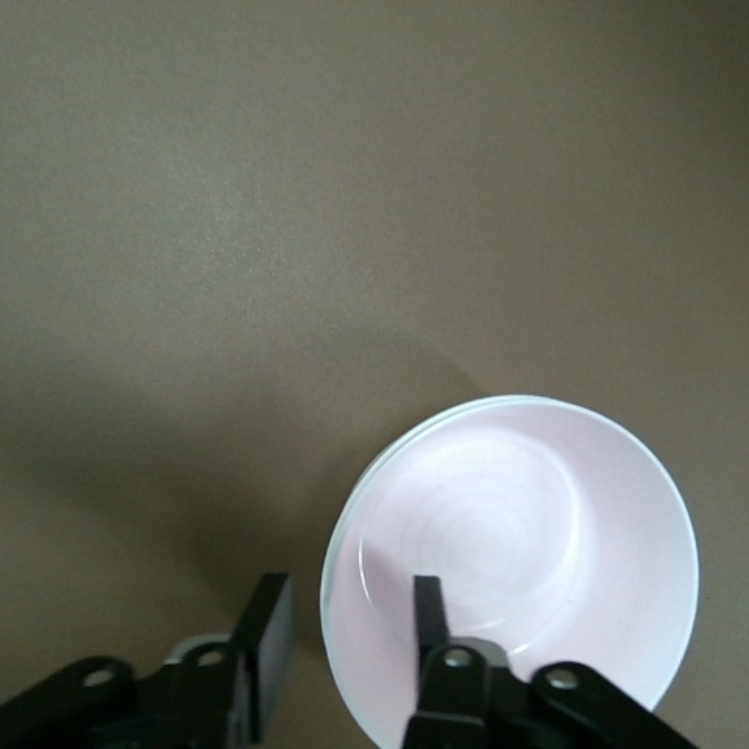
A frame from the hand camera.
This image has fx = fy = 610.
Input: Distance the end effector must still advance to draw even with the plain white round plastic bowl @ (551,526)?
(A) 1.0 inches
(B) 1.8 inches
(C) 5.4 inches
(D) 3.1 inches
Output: B
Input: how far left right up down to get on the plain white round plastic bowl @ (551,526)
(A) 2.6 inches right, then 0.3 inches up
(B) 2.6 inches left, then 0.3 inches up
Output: A
